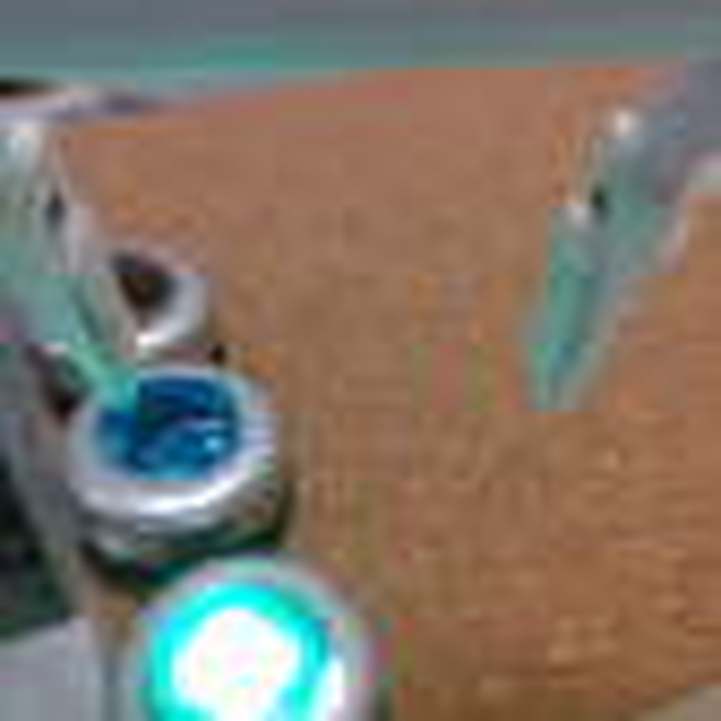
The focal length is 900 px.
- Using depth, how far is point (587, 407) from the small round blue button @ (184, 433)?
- They're about 148 mm apart.
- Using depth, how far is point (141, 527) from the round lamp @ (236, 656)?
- They're about 54 mm apart.
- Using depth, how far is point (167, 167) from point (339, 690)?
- They're about 317 mm apart.
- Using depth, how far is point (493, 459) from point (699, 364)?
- They're about 95 mm apart.
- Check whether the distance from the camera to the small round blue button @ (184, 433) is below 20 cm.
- No.
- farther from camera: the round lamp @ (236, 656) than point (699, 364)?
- No.
